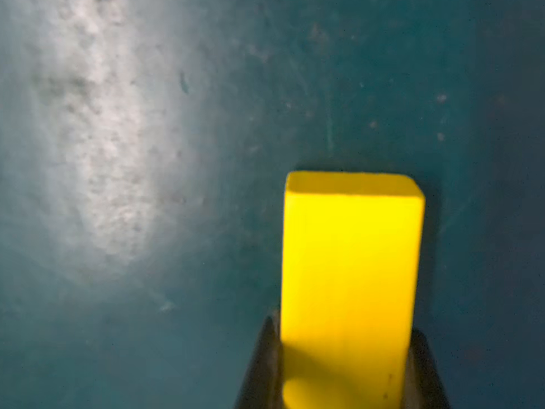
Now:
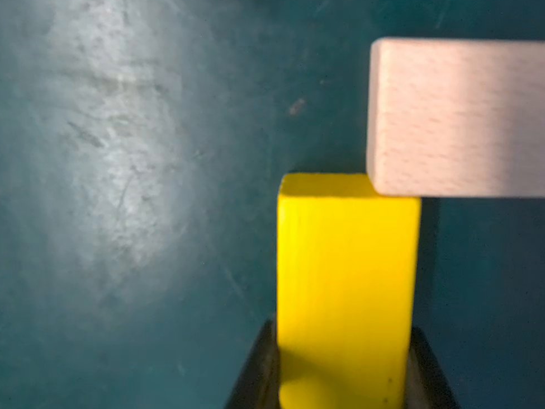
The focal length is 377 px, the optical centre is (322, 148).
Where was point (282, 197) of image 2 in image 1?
moved
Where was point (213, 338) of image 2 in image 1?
[212, 34]
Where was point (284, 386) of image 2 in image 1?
moved
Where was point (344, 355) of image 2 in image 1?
moved
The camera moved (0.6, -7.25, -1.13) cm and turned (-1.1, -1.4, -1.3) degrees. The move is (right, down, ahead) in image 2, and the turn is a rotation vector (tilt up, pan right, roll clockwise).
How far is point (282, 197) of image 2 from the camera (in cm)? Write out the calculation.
In image 1: it moved, so can't triangulate
Estimated depth ≈ 7.2 cm
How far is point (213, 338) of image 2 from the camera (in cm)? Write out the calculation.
In image 1: (212, 34)
Lens distortion: small, but non-square pixels can throw off triangulation
Estimated depth ≈ 9.8 cm
